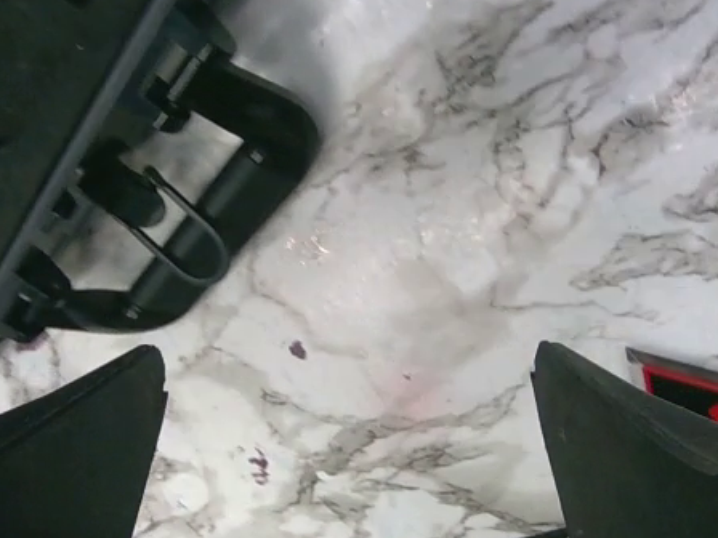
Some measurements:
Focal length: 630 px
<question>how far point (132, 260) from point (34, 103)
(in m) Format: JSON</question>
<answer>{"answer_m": 0.091}</answer>
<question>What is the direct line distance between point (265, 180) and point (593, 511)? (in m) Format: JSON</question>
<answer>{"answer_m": 0.154}</answer>
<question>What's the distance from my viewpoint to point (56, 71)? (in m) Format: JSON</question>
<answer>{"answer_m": 0.185}</answer>
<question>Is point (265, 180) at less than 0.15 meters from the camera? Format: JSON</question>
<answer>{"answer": false}</answer>
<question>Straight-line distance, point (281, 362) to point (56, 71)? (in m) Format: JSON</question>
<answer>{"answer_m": 0.153}</answer>
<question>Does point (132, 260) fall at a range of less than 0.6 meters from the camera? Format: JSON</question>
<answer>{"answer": true}</answer>
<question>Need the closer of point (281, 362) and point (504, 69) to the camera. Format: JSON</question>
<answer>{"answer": "point (504, 69)"}</answer>
